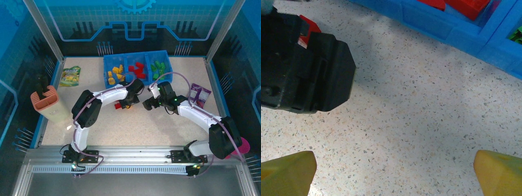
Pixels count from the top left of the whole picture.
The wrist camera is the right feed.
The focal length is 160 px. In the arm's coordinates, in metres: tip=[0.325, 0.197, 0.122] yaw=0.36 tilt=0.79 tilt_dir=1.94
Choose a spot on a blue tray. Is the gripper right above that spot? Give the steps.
Blue tray: pixel (424, 20)
Where the gripper would land: (395, 156)
Offset right in the picture ≈ 0.036 m
Offset up in the picture ≈ 0.149 m
Picture right, in the arm's axes = (cos(yaw), sin(yaw)) = (cos(0.36), sin(0.36)) = (0.936, 0.352)
Picture up, in the arm's axes = (-sin(yaw), cos(yaw)) = (-0.352, 0.936)
Move = offset right × picture right + offset up × picture up = 0.036 × (0.936, 0.352) + 0.149 × (-0.352, 0.936) = (-0.019, 0.152) m
New position = tip + move = (0.325, 0.197) + (-0.019, 0.152) = (0.306, 0.349) m
Length of the move = √((-0.019)² + 0.152²) = 0.153 m
Lined up (within 0.02 m)? 0.153 ≥ 0.02, so no
